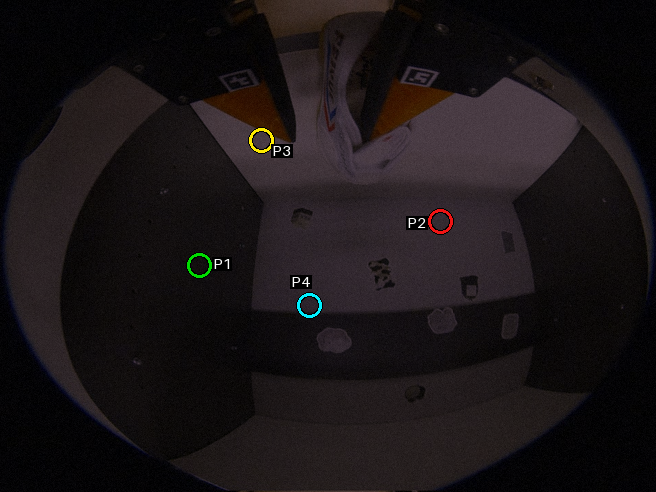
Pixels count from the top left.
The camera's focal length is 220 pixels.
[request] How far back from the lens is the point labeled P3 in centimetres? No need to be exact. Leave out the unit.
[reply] 23
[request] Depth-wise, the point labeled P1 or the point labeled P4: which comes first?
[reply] point labeled P1
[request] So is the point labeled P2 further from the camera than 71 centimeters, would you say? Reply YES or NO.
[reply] NO
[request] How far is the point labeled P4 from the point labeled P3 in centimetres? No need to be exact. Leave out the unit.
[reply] 26
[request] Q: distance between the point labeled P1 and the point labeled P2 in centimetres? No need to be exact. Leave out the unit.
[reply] 36
